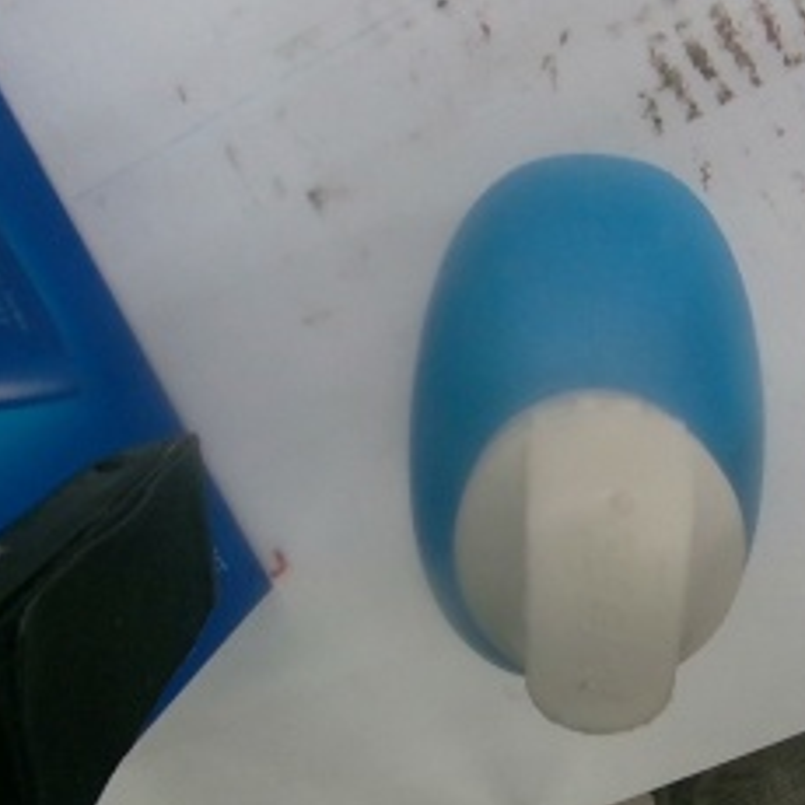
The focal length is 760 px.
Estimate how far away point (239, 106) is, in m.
0.260
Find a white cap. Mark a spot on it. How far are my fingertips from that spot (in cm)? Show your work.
Where the fingertips would meet: at (544, 464), depth ≈ 11.4 cm
White cap: at (600, 537), depth ≈ 7.7 cm
Ahead = object depth − fingertip depth = 7.7 − 11.4 = -3.7 cm
Right of the fingertips ≈ 0.3 cm
Down from the fingertips ≈ 0.5 cm
Straight-line distance = √(ahead² + right² + down²) = √((-3.7)² + 0.3² + 0.5²) = 3.7 cm
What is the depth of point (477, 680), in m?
0.294
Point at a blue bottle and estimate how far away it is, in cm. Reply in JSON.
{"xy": [589, 386], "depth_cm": 9.0}
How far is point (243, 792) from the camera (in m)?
0.311
